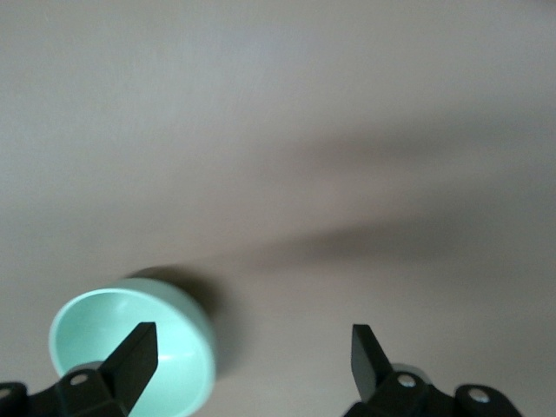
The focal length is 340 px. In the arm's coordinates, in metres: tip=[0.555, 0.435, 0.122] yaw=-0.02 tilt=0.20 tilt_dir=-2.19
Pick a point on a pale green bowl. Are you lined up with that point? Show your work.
Pale green bowl: pixel (93, 323)
Going straight down, the gripper lands at: (282, 240)
Offset right in the picture ≈ -0.159 m
Offset up in the picture ≈ -0.066 m
Picture right, in the arm's axes = (cos(yaw), sin(yaw)) = (cos(-0.02), sin(-0.02)) = (1.000, -0.020)
Picture up, in the arm's axes = (-sin(yaw), cos(yaw)) = (0.020, 1.000)
Move = offset right * picture right + offset up * picture up = -0.159 * (1.000, -0.020) + (-0.066) * (0.020, 1.000) = (-0.160, -0.063) m
New position = tip + move = (0.555, 0.435) + (-0.160, -0.063) = (0.395, 0.372) m
Length of the move = sqrt((-0.160)^2 + (-0.063)^2) = 0.172 m
Lined up (within 0.02 m)? 0.172 >= 0.02, so no
